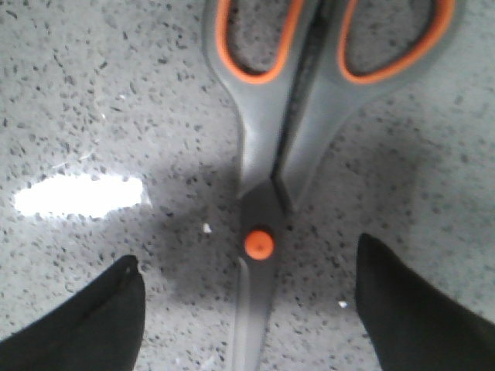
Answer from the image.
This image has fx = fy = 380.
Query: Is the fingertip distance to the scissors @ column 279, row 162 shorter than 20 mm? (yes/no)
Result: No.
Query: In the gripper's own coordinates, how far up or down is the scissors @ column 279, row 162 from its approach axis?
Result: 29 mm up.
